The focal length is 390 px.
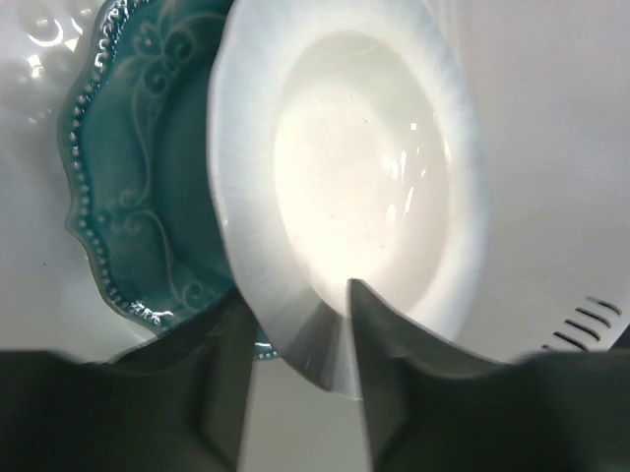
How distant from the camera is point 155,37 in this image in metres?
0.140

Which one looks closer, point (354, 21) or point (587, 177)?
point (354, 21)

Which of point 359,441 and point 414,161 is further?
point 359,441

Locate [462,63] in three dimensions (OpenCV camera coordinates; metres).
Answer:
(0.110, -0.125, 0.272)

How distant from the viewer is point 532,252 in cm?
25.7

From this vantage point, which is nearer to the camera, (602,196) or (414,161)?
(414,161)

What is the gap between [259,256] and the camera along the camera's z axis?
124 millimetres

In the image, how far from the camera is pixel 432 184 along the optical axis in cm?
21.6

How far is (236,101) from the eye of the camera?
113mm

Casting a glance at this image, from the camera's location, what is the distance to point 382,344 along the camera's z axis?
0.273ft

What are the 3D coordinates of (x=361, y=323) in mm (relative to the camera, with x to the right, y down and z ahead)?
(15, 23, 108)

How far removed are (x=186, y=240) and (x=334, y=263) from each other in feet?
0.233

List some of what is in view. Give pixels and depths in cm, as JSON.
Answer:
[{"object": "teal plate", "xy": [148, 196], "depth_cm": 16.5}]

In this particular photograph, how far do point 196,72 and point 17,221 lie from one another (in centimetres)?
10.3

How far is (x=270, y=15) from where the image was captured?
12.2cm

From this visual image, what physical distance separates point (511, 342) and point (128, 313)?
0.199m

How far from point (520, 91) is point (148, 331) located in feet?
0.911

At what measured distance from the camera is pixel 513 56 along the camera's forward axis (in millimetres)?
246
